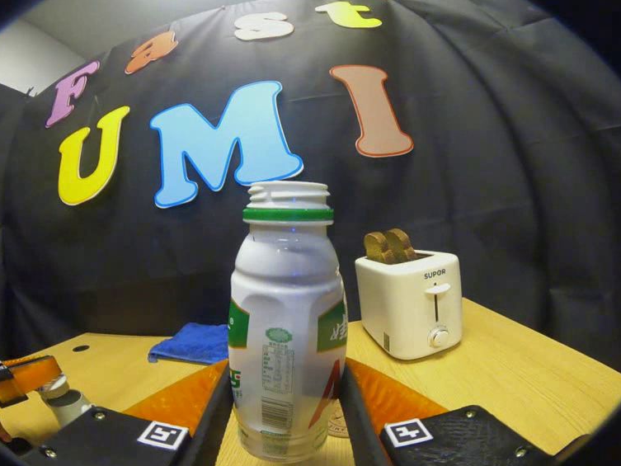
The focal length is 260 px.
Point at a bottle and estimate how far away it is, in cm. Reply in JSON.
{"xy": [287, 319], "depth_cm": 9.1}
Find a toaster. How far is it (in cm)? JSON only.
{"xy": [411, 289], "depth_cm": 30.3}
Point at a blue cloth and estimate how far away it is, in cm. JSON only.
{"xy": [195, 344], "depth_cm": 47.3}
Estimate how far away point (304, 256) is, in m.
0.095
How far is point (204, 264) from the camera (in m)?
0.568
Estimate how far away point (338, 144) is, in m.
0.524
